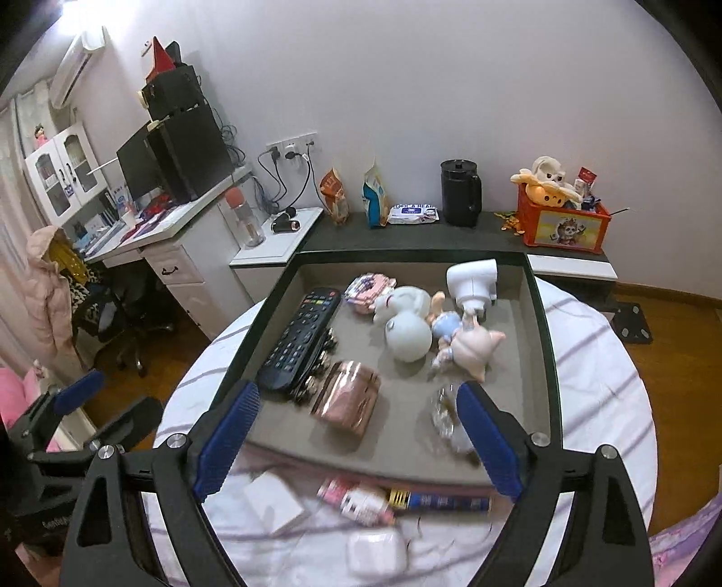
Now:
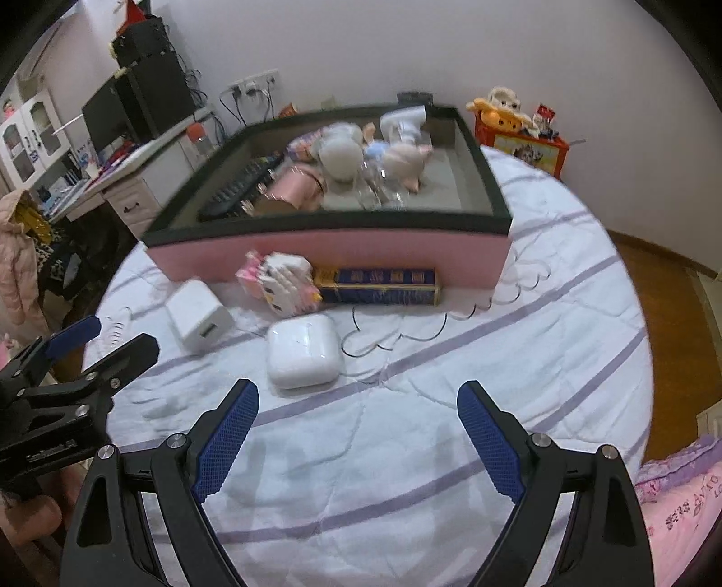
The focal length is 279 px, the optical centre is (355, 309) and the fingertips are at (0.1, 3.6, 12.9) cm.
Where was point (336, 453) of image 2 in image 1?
out of view
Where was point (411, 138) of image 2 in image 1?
[480, 306]
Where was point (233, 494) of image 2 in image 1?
out of view
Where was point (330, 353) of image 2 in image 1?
[398, 562]
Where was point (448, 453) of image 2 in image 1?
out of view
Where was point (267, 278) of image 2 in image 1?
[351, 513]
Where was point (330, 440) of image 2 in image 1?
out of view
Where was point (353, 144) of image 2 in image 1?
[421, 326]
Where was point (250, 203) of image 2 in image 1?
[312, 379]
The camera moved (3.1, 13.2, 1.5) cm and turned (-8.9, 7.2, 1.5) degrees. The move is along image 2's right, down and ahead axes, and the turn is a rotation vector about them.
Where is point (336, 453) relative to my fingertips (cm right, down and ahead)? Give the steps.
Same point in image 1: out of view, so can't triangulate
Estimated depth ≈ 12.9 cm
Right of the camera ≈ -1.0 cm
Down from the camera ≈ 7.3 cm
From the fingertips = (right, down, depth) - fingertips = (-1.0, 7.3, 12.9) - (0.1, 3.6, 12.9) = (-1.1, 3.7, 0.0) cm
Between the fingers? no
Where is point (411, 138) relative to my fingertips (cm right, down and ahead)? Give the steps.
Same point in image 1: (480, 306)
Lens distortion: too large to triangulate
Estimated depth ≈ 25.2 cm
Right of the camera ≈ 6.0 cm
Down from the camera ≈ -18.1 cm
From the fingertips = (right, down, depth) - fingertips = (6.0, -18.1, 25.2) - (0.1, 3.6, 12.9) = (5.9, -21.7, 12.3) cm
Between the fingers? no
